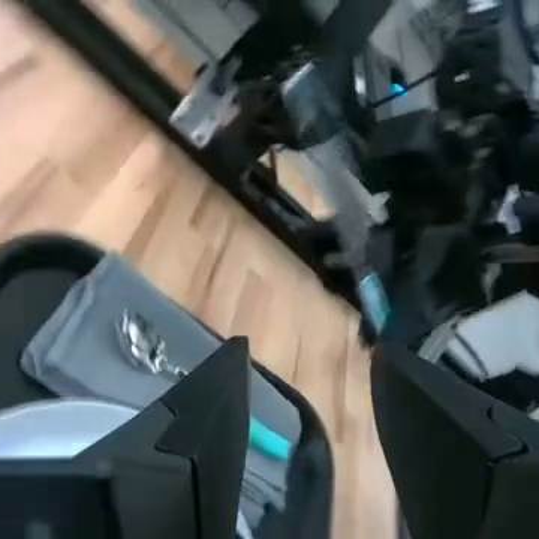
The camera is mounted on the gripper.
Poking the teal handle at <268, 442> so it drifts away from the teal-handled spoon at <145, 345>: right or left side, as the camera sees it? -> left
After a quarter turn clockwise of the image, which of the teal-handled spoon at <145, 345> or the teal handle at <268, 442> lies closer to the right edge? -> the teal-handled spoon
Is the left half of the image free of the teal-handled spoon at <145, 345>? -> no
Rotate this image 180 degrees: would the teal handle at <268, 442> then appear lower than the teal-handled spoon at <145, 345>? -> no
